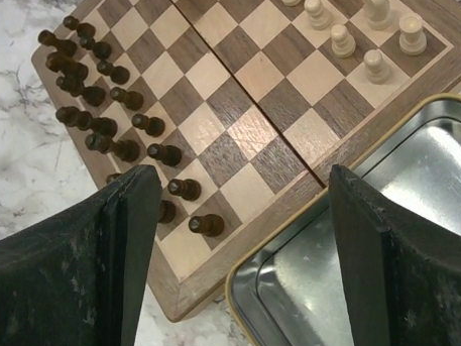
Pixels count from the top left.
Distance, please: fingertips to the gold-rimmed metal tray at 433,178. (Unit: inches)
Something like 7.0 in.
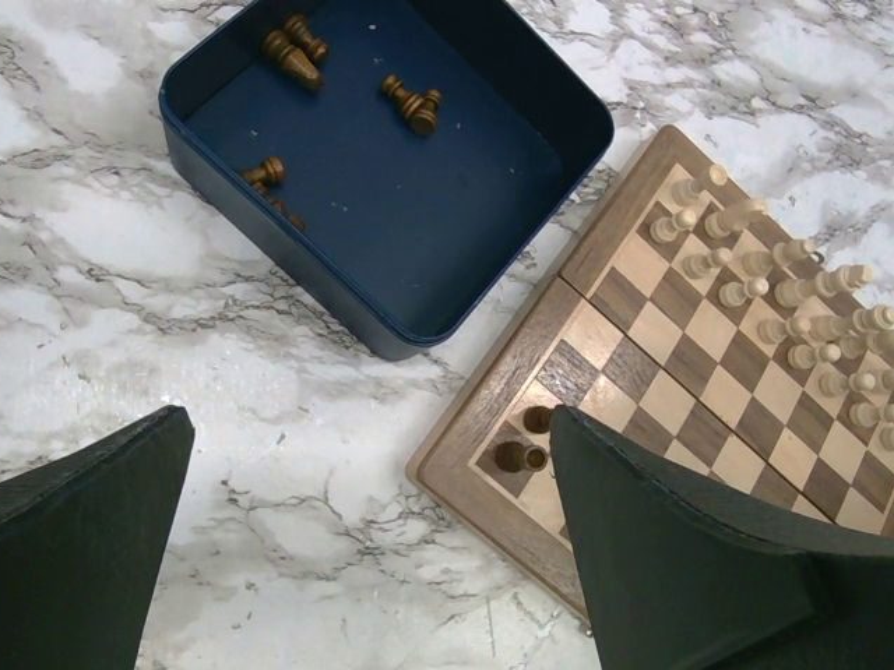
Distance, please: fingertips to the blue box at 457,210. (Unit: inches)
Something like 9.6 in.
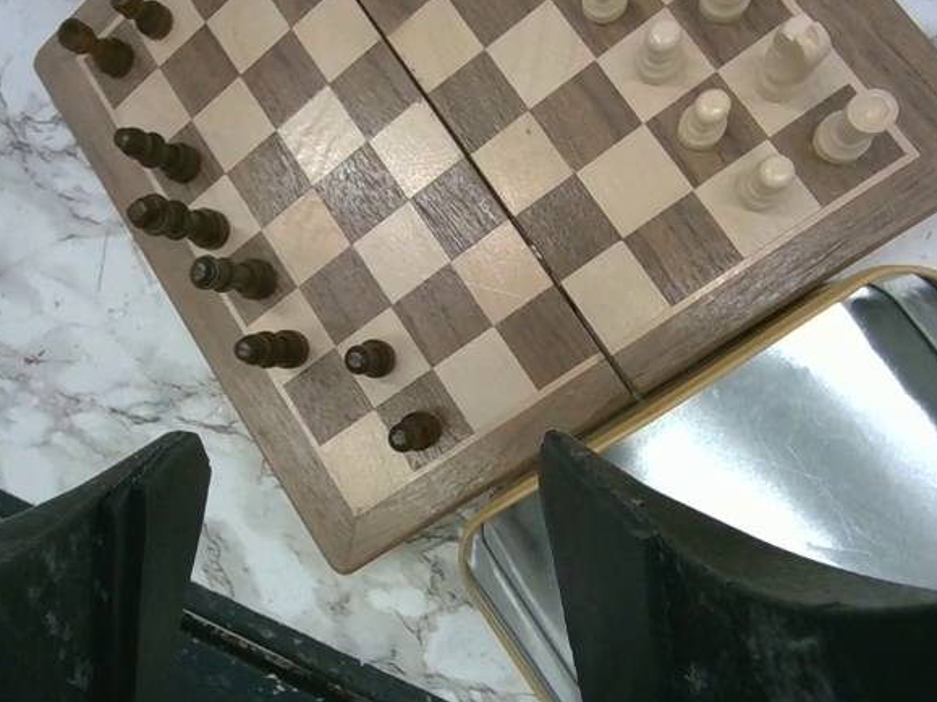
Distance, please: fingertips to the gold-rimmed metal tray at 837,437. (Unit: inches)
Something like 8.0 in.
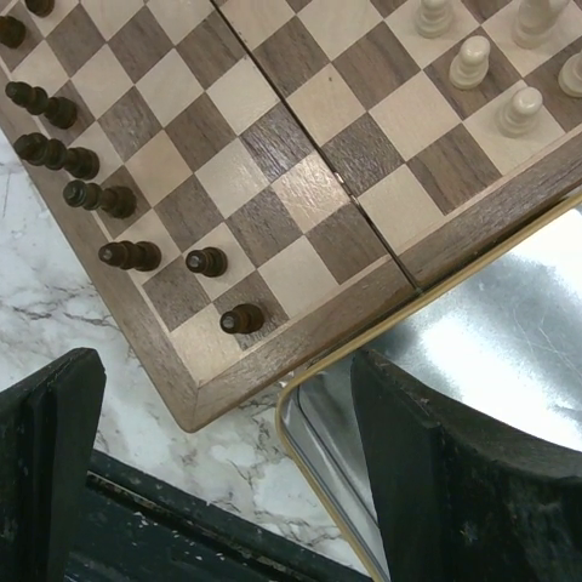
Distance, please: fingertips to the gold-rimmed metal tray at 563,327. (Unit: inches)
Something like 7.2 in.
